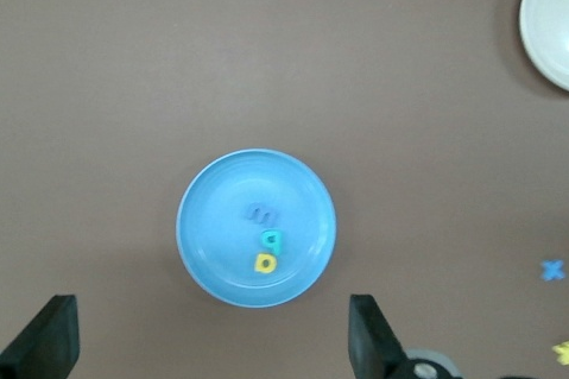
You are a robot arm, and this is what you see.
### Going 39 inches along the direction the fingers point: short of the round mid-blue plate seen at 210,251 still? Return JSON.
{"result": false}

### Left or right of the gripper: the round mid-blue plate seen at 210,251? Return JSON.
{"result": "left"}

